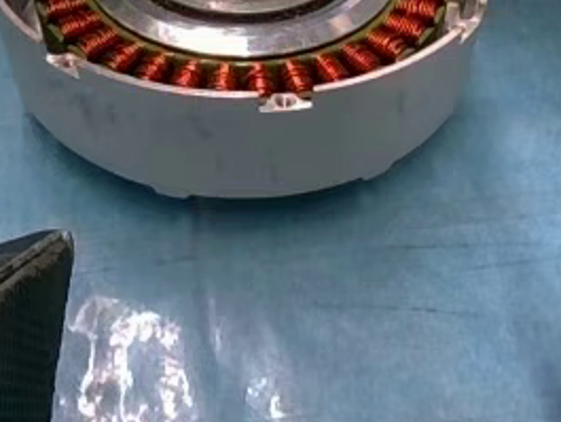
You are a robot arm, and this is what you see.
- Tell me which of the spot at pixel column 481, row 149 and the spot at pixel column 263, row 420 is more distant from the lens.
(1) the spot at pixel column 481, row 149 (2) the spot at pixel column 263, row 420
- (1) the spot at pixel column 481, row 149
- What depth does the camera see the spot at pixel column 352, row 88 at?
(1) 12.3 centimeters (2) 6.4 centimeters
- (1) 12.3 centimeters
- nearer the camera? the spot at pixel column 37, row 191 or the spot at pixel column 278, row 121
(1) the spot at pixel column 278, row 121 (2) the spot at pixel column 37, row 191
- (1) the spot at pixel column 278, row 121
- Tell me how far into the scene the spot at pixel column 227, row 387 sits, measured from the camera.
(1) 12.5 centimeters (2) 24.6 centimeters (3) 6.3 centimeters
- (1) 12.5 centimeters
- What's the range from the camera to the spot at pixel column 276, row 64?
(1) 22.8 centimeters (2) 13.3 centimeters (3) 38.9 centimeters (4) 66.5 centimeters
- (2) 13.3 centimeters
